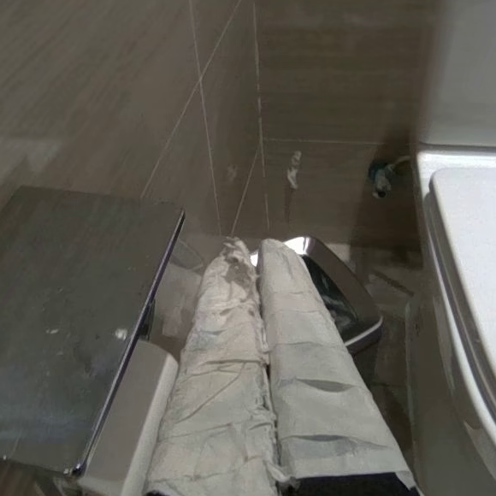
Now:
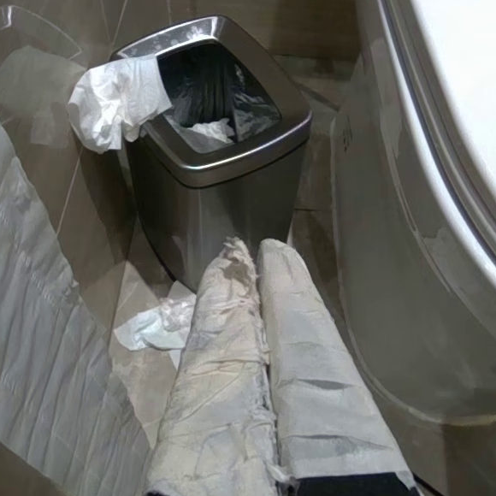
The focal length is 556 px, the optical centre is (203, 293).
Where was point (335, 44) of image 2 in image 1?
[409, 239]
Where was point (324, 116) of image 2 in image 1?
[400, 301]
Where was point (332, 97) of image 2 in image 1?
[406, 283]
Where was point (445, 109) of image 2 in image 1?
[480, 341]
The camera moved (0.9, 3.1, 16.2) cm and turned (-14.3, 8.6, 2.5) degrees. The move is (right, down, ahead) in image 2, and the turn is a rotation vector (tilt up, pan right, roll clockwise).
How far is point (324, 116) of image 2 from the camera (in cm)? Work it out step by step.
Same point in image 1: (400, 301)
Lens distortion: small
Without the rotation = (400, 301) rotated by (14.3, -8.6, -2.5) degrees = (311, 155)
Parallax in y = 155 - 116 = 39 px
Pixels from centre = 155 - 293 = -138 px
Depth = (focal length * move down - pixels from centre * move ahead) / parallax = (556 * 3.1 - (-138) * 16.2) / 39 = (1723.6 - (-2235.6)) / 39 = 3959.2 / 39 = 101.5 cm
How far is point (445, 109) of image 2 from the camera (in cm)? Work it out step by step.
Same point in image 1: (480, 341)
Lens distortion: small
Without the rotation = (480, 341) rotated by (14.3, -8.6, -2.5) degrees = (383, 193)
Parallax in y = 193 - 109 = 84 px
Pixels from centre = 193 - 293 = -100 px
Depth = (focal length * move down - pixels from centre * move ahead) / parallax = (556 * 3.1 - (-100) * 16.2) / 84 = (1723.6 - (-1620)) / 84 = 3343.6 / 84 = 39.8 cm
